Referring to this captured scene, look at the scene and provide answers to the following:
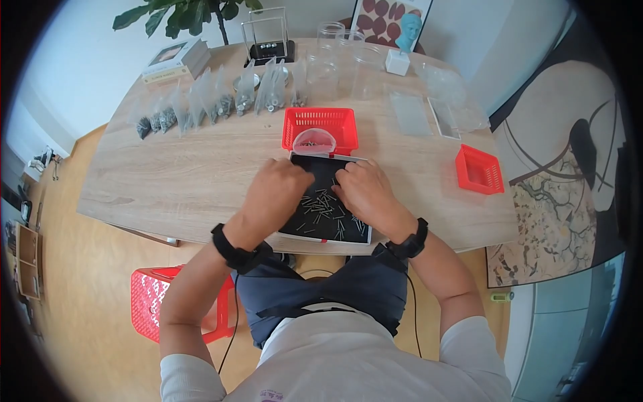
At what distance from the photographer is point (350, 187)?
1.091 ft

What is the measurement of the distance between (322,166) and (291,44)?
0.518 meters

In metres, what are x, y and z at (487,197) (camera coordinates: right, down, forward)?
(0.477, 0.008, 0.426)

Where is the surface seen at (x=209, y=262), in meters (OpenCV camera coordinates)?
(-0.149, 0.095, 0.250)

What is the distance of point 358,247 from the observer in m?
0.387

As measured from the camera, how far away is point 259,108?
48.9 centimetres

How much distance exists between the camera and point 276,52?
0.587m

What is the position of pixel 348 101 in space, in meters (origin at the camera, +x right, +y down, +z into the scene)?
(0.088, -0.257, 0.523)

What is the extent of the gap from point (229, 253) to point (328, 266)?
92.0 cm

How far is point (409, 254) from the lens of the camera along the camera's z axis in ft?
1.014

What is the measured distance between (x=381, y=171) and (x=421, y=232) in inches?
5.05

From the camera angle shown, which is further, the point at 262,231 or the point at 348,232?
the point at 348,232

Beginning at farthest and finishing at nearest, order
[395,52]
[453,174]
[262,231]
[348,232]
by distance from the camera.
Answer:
[395,52]
[453,174]
[348,232]
[262,231]

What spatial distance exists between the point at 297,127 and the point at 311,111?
0.179 ft

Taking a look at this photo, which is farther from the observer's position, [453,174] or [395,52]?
[395,52]

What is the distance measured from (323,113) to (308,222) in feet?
0.817

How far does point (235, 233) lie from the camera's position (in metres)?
0.267

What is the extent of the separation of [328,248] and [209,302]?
241 millimetres

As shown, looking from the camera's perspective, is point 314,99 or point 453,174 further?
point 314,99

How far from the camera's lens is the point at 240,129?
1.583ft

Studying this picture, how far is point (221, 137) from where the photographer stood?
474 mm

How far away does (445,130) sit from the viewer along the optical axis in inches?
19.62

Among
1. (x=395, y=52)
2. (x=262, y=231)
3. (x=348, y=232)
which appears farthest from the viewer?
(x=395, y=52)
